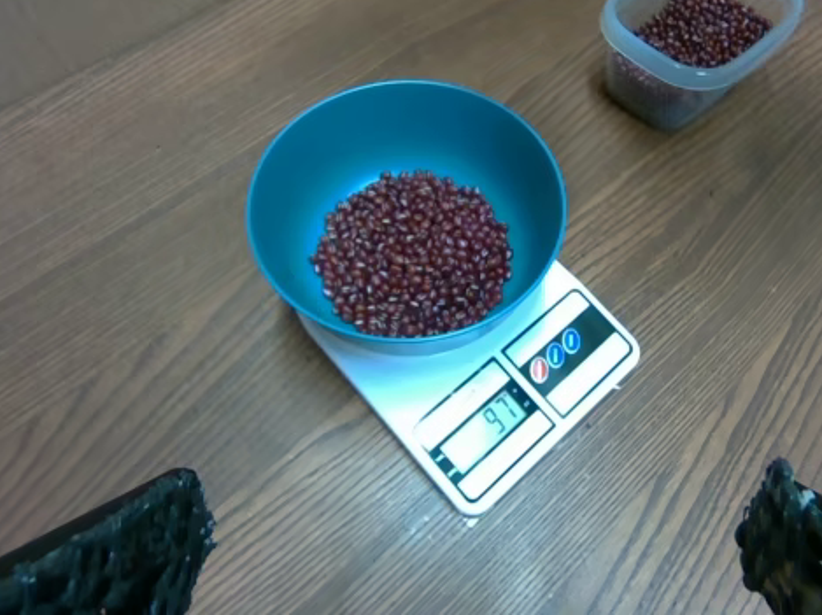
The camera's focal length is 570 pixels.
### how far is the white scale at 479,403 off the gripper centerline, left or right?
Left by 0.2 in.

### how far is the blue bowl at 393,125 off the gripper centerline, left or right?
Left by 2.3 in.

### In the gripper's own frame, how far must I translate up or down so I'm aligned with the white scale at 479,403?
Down by 5.1 in.

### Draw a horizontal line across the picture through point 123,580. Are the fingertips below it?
No.

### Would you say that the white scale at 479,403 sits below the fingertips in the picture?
No.

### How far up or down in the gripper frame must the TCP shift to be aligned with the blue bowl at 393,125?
Up by 0.6 in.

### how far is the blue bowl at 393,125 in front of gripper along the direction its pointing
Approx. 11.7 in.

